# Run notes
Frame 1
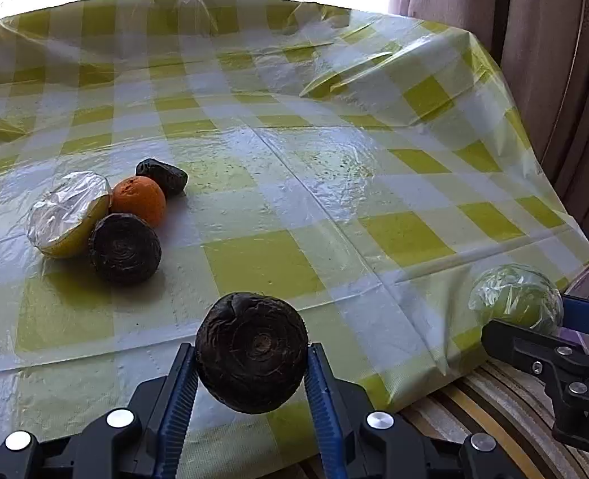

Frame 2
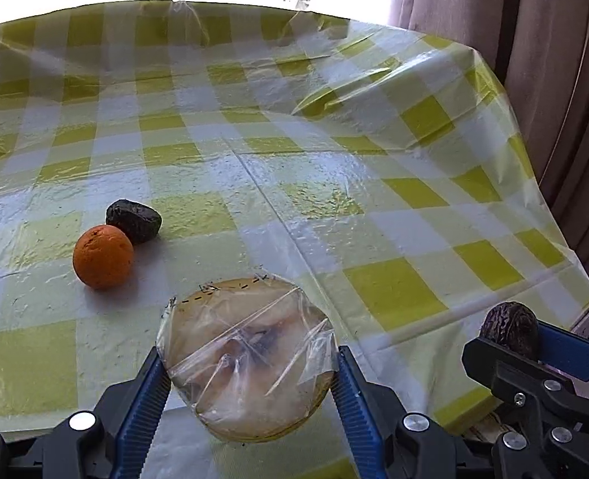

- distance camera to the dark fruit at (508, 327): 124 mm
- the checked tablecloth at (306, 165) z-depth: 349 mm
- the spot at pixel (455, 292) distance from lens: 231 mm
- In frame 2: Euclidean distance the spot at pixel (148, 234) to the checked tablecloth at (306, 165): 189 mm
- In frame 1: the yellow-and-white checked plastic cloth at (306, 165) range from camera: 307 mm
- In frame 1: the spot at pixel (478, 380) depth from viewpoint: 173 mm
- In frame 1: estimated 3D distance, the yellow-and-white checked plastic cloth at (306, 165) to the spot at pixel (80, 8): 475 mm
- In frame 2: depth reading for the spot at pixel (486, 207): 355 mm
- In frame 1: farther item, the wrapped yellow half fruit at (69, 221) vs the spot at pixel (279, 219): the spot at pixel (279, 219)
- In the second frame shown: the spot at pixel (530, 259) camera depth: 289 mm
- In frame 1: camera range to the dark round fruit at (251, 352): 109 mm
